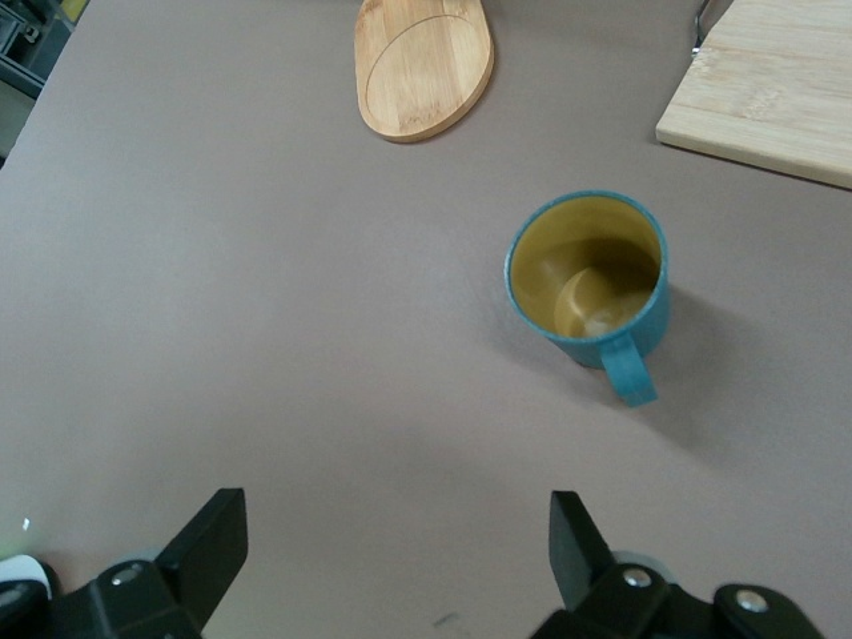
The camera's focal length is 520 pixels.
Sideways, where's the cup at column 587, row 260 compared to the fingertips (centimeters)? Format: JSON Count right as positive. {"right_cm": 11.6}
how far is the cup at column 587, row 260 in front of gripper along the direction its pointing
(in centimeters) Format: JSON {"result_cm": 19.1}
